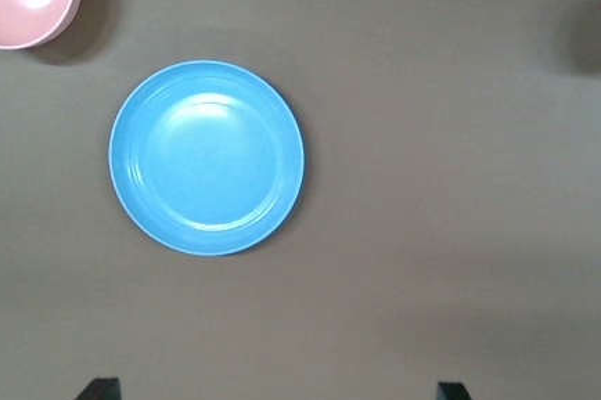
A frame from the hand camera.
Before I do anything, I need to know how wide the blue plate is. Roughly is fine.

About 0.20 meters

